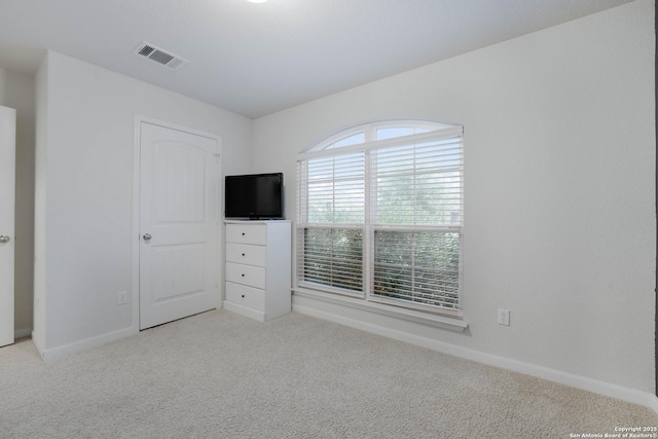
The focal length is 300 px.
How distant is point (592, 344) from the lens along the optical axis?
1895 mm

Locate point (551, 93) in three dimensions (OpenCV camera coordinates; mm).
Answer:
(1505, -855, 2021)

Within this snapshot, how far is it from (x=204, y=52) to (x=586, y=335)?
335 cm

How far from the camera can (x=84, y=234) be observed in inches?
97.8

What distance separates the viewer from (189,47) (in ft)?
7.41

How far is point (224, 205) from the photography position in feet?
11.8

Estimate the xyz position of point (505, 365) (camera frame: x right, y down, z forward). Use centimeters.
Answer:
(128, 106, 218)

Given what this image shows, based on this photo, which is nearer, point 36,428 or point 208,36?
point 36,428

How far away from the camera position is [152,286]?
2.97 meters

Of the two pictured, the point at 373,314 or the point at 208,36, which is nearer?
the point at 208,36

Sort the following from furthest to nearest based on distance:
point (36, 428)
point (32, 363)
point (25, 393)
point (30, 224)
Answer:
point (30, 224), point (32, 363), point (25, 393), point (36, 428)

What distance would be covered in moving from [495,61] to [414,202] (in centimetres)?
120

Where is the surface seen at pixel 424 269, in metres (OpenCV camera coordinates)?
(0.82, 0.44, 2.58)

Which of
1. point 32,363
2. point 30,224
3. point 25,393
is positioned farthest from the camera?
point 30,224

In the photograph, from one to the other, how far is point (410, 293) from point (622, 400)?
142 centimetres

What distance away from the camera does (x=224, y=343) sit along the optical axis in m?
2.57

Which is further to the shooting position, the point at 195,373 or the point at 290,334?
the point at 290,334

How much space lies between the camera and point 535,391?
1896 millimetres

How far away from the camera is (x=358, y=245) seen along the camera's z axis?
119 inches

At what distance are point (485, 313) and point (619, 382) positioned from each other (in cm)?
79

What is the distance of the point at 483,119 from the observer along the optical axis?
89.9 inches

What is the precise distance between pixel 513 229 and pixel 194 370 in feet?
8.20

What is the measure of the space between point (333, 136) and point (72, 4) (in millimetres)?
2174
